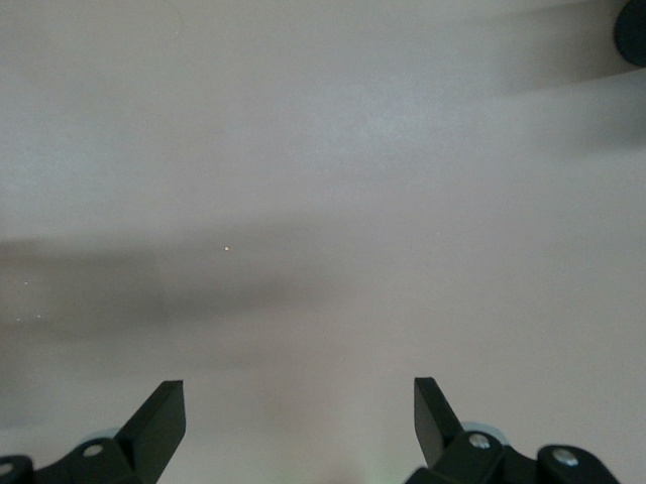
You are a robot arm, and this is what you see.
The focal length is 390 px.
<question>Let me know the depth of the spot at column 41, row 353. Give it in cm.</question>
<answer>Approximately 60.7cm.</answer>
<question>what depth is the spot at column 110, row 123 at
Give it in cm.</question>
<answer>54.1cm.</answer>
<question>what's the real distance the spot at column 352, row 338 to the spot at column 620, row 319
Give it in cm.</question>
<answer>Around 41.0cm.</answer>
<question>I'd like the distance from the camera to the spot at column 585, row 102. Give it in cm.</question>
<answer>53.1cm from the camera.</answer>
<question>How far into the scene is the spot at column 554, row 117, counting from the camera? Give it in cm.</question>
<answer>Roughly 53.5cm.</answer>
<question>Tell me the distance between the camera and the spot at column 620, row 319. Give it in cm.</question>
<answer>Looks like 59.1cm.</answer>
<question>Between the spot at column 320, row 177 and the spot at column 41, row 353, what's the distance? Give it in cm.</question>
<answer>roughly 51.5cm</answer>
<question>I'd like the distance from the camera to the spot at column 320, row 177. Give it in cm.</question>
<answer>The depth is 55.4cm.</answer>
